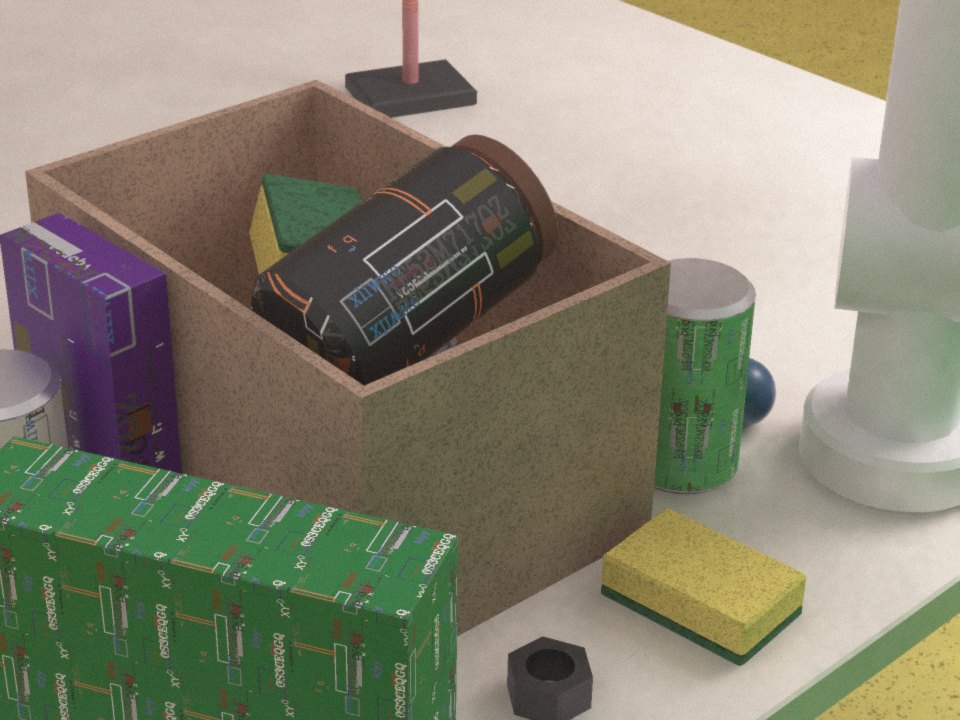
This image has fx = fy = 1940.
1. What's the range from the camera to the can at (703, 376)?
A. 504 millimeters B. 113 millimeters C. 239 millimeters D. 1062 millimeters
D
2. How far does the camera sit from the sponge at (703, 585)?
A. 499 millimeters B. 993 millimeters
B
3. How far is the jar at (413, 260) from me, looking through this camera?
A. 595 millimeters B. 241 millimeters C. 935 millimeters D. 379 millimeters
C
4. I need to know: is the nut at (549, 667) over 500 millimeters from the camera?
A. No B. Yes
B
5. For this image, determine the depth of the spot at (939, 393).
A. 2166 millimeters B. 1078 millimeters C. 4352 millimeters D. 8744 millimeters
B
